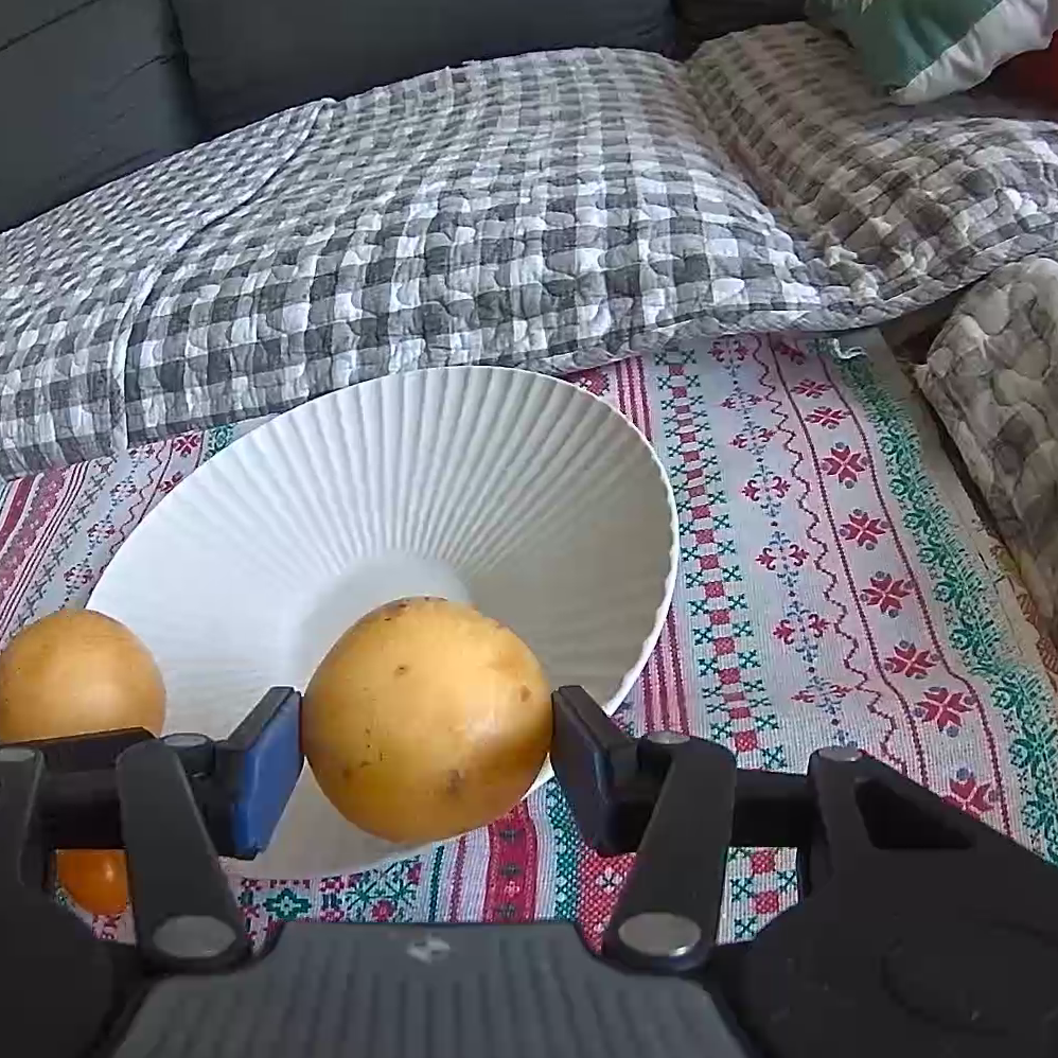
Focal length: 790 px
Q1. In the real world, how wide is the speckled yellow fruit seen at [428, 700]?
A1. Looks like 0.044m.

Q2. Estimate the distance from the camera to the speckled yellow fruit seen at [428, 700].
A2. 0.128m from the camera.

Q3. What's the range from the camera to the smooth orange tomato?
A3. Its depth is about 0.218m.

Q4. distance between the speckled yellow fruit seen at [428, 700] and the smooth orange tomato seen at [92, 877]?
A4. 0.163m or so.

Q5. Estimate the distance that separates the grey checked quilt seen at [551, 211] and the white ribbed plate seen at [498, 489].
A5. roughly 0.167m

